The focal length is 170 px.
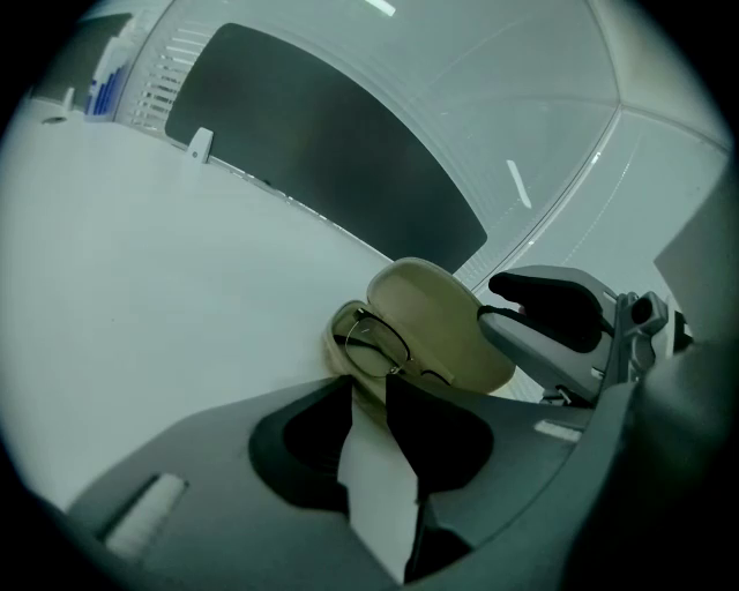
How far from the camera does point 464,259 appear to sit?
485 millimetres

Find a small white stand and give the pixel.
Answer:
[199,144]

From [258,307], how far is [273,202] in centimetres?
22.3

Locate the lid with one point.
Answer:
(445, 324)

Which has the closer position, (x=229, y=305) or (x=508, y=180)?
(x=229, y=305)

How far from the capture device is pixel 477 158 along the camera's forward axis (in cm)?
32.1

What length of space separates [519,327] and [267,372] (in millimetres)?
172

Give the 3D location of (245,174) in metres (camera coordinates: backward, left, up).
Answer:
(-0.234, 0.219, 0.212)

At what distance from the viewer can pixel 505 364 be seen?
0.388ft

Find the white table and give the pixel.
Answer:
(174,267)

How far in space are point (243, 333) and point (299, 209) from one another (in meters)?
0.27

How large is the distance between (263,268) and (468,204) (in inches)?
17.66

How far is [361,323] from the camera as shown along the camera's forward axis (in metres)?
0.15

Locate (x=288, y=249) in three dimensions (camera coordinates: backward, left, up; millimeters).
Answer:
(-206, 102, 56)

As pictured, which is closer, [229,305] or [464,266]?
[229,305]

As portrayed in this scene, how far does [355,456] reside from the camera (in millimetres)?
95

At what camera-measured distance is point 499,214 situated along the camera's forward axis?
17.31 inches

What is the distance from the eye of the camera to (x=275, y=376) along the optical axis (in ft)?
0.34

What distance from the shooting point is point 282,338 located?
12.7 centimetres

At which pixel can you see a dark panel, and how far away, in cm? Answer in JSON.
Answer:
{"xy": [325, 151], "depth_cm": 24.7}

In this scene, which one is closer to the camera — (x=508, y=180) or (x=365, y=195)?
(x=365, y=195)

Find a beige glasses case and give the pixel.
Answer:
(352, 336)
